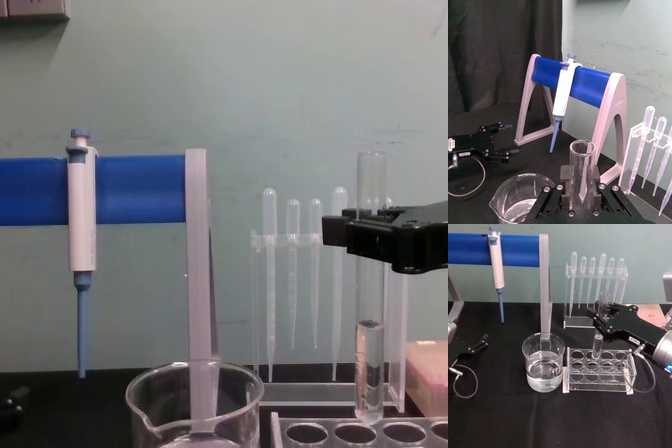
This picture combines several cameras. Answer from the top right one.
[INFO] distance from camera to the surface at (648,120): 32.3 centimetres.
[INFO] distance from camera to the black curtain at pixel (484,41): 74.7 centimetres.
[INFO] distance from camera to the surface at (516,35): 80.7 centimetres.
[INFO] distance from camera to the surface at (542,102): 102.7 centimetres.
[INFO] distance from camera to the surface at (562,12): 86.7 centimetres.
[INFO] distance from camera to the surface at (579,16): 83.6 centimetres.
